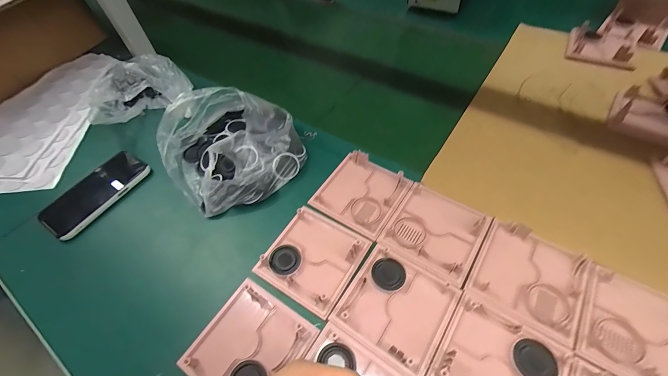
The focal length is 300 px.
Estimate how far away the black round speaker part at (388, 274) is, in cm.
35.3
